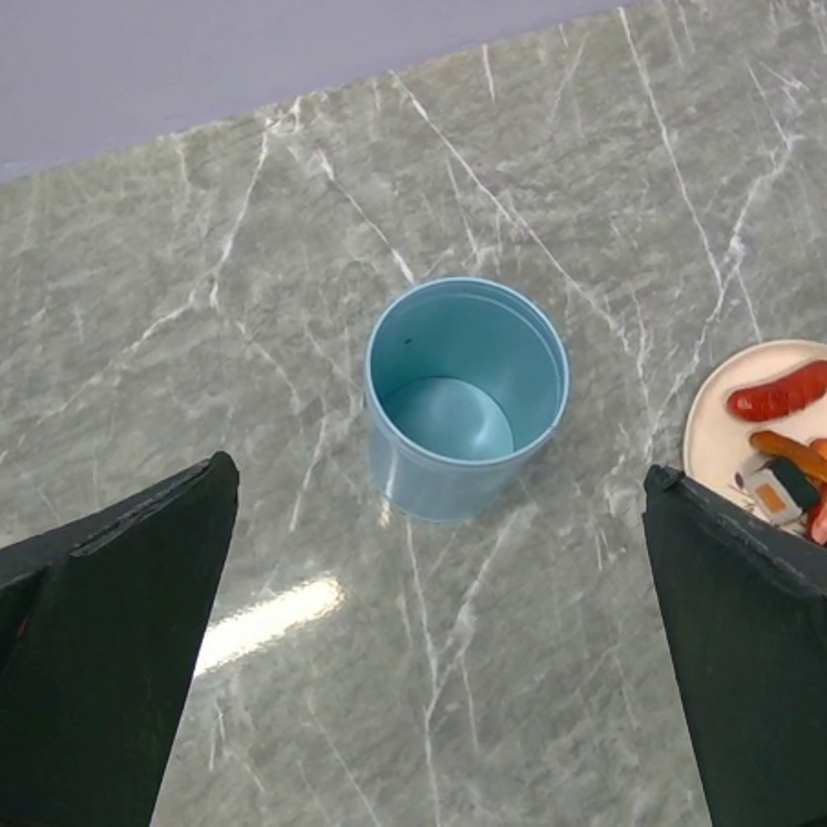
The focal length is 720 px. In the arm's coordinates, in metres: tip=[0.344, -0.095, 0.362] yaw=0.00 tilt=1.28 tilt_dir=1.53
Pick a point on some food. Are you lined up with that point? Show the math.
Food: pixel (764, 402)
Where the gripper would land if lowered vertically: (392, 621)
Offset right in the picture ≈ 0.264 m
Offset up in the picture ≈ 0.158 m
Picture right, in the arm's axes = (cos(yaw), sin(yaw)) = (cos(0.00), sin(0.00)) = (1.000, 0.000)
Picture up, in the arm's axes = (-sin(yaw), cos(yaw)) = (0.000, 1.000)
Move = offset right · picture right + offset up · picture up = 0.264 · (1.000, 0.000) + 0.158 · (0.000, 1.000) = (0.264, 0.158) m
Goal = tip + move = (0.344, -0.095) + (0.264, 0.158) = (0.608, 0.063) m
Length of the move = √(0.264² + 0.158²) = 0.308 m
Lined up (within 0.02 m)? 0.308 ≥ 0.02, so no
